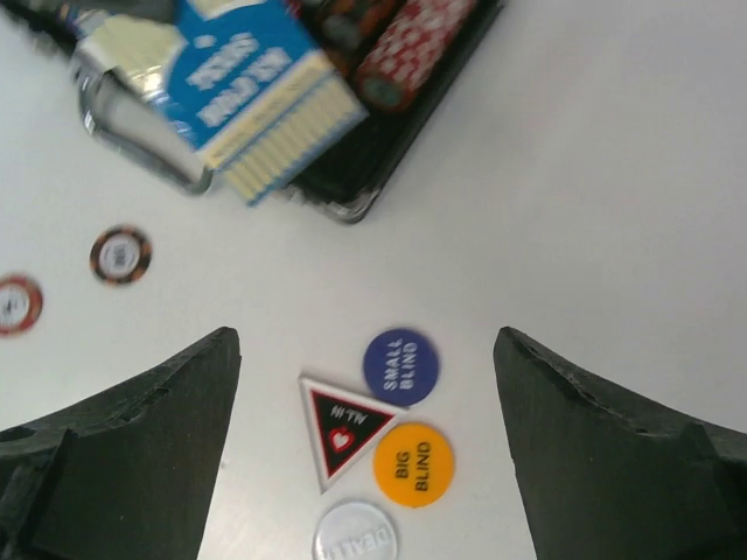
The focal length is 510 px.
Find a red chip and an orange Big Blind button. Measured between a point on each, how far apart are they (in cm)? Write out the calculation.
Red chip: pixel (9, 309), depth ≈ 32.7 cm
Orange Big Blind button: pixel (414, 457), depth ≈ 30.6 cm
Gap in the image plane ≈ 27.8 cm
Depth gap = 32.7 - 30.6 = 2.1 cm
Total distance = √(gap in the image plane² + depth gap²) = √(27.8² + 2.1²) = 27.9 cm
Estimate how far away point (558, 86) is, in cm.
35.2
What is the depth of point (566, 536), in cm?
9.6
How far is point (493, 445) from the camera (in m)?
0.308
